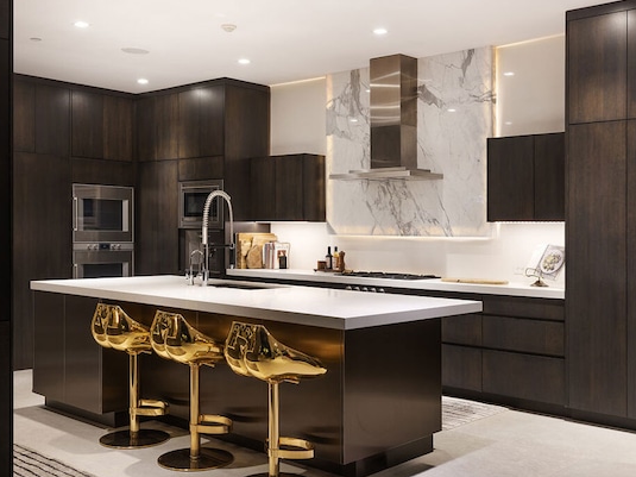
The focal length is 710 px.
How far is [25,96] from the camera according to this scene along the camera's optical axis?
677 centimetres

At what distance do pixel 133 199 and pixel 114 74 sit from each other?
4.77 ft

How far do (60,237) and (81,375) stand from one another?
2.61 meters

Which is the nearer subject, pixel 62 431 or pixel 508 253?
pixel 62 431

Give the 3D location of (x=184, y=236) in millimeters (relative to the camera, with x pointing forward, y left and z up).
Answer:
(7252, 1356, 24)

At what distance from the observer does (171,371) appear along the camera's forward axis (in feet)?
14.9

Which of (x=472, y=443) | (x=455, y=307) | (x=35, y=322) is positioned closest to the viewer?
(x=455, y=307)

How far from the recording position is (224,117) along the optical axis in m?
6.85

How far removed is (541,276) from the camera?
5247 mm

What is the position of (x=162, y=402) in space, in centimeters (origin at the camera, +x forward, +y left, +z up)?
(442, 97, -102)

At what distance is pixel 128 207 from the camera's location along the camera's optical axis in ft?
24.9

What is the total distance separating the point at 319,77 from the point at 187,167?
1.60 metres

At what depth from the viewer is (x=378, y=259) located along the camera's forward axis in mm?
6492

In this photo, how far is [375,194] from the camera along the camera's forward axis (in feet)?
21.0

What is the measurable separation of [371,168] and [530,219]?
4.85 ft

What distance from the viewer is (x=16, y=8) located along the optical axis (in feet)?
15.6

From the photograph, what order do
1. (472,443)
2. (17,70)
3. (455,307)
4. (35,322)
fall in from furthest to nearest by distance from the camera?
(17,70), (35,322), (472,443), (455,307)

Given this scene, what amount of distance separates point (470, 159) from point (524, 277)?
3.43ft

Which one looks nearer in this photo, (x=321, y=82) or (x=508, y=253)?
(x=508, y=253)

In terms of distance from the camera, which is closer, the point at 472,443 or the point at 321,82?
the point at 472,443

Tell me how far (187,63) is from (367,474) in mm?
4071

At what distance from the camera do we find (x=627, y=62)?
4457mm

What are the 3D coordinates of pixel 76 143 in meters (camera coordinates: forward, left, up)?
(7.10, 2.39, 0.94)
